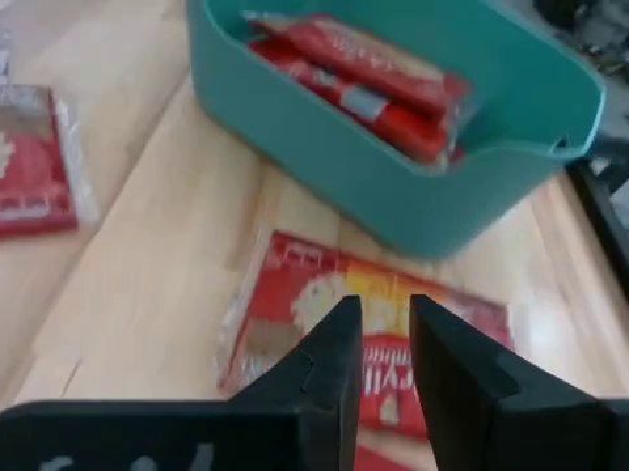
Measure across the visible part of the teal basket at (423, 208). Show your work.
Real size ≈ 23.2 cm
Edges: (232, 128), (595, 128)
Size in pixels = 595 − 232 = 363 px
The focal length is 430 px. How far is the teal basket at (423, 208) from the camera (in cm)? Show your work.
Depth = focal length × real size / size in pixels = 430 × 23.2 / 363 = 27.5 cm
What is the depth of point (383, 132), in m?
0.284
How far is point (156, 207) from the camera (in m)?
0.250
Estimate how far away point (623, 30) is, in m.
3.848
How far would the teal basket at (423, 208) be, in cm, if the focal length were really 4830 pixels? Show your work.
Depth = focal length × real size / size in pixels = 4830 × 23.2 / 363 = 308.7 cm
